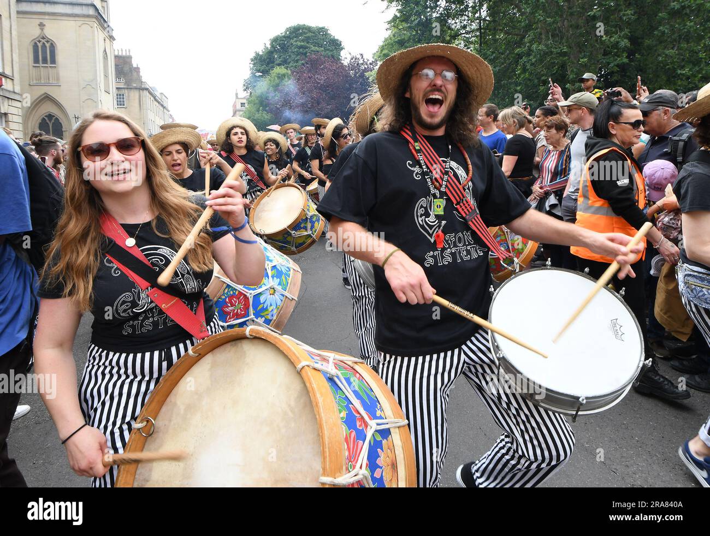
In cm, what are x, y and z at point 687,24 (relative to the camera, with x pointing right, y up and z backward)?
(967, 707, -1441)

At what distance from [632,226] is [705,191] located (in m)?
1.13

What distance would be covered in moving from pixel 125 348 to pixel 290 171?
9124 mm

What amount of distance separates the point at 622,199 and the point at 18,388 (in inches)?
144

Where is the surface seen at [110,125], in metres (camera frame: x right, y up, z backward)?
(-1.02, 0.59, -2.06)

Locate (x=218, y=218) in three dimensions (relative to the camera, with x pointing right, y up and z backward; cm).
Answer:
(-61, 22, -221)

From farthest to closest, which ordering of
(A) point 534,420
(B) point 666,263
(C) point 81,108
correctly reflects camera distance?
(C) point 81,108 → (B) point 666,263 → (A) point 534,420

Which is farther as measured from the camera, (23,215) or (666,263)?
(666,263)

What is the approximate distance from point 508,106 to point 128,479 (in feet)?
65.7

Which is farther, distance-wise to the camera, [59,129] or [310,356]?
[59,129]

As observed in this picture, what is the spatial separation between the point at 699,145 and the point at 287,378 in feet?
8.43

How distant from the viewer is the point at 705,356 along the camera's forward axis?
416 centimetres

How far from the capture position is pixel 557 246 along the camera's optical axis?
17.4 feet

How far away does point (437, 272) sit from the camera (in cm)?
207

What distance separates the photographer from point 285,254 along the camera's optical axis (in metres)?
5.95

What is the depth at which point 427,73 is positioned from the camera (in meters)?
2.15

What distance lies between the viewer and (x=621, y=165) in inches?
136

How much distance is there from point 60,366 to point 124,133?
3.15 ft

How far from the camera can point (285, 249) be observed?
5738 millimetres

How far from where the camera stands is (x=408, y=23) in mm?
22031

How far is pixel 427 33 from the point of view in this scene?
21.4m

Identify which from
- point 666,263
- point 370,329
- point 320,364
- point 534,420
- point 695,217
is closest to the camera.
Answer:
point 320,364
